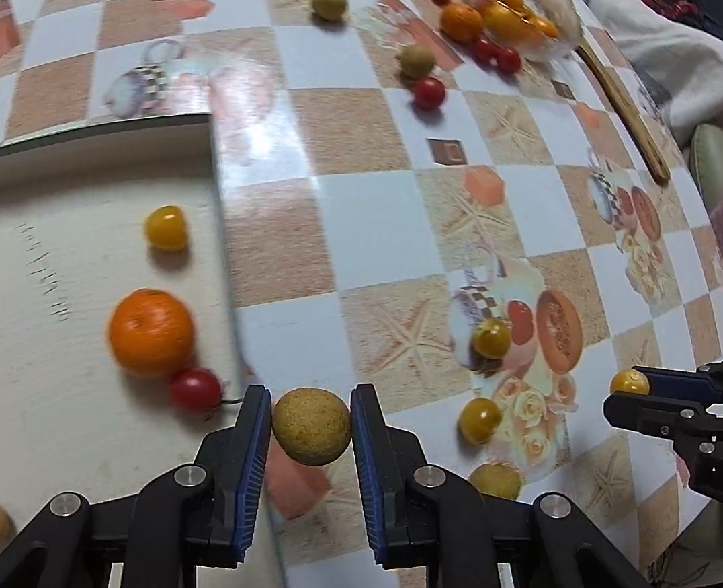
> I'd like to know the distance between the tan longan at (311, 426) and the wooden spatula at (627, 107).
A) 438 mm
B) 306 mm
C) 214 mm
A
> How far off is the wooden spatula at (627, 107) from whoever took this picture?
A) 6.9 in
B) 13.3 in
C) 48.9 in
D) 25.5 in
B
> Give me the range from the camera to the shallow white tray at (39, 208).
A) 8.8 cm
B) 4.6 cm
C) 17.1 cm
C
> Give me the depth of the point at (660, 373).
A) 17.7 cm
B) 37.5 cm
A
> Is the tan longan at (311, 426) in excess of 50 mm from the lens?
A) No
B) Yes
B
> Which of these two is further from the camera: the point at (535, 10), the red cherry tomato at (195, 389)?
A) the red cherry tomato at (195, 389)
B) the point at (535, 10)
B
